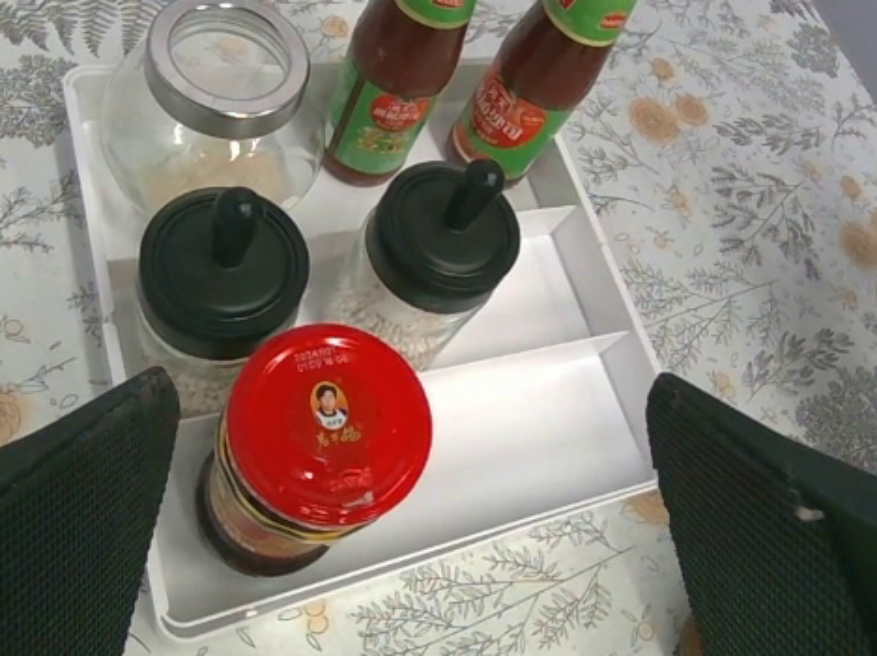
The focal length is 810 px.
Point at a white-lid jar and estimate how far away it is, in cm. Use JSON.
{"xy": [204, 126], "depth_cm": 33.1}
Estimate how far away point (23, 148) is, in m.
0.407
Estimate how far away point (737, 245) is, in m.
0.546
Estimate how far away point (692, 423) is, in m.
0.126
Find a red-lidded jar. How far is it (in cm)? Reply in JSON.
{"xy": [315, 464], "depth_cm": 24.2}
